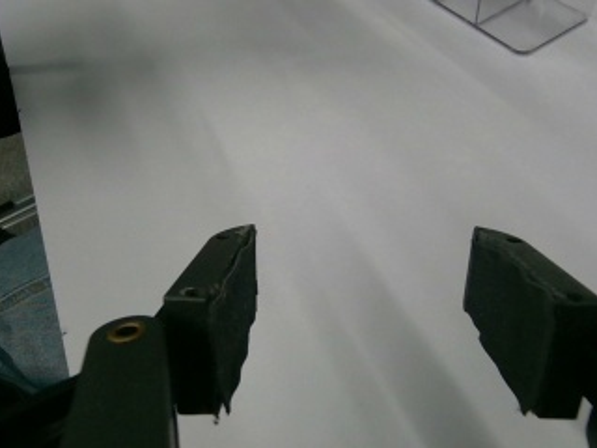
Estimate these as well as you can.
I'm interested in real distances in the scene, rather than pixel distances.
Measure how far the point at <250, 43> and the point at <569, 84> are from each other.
21.8 cm

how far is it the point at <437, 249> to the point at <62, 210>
22.3 cm

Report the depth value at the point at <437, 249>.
19.1 cm

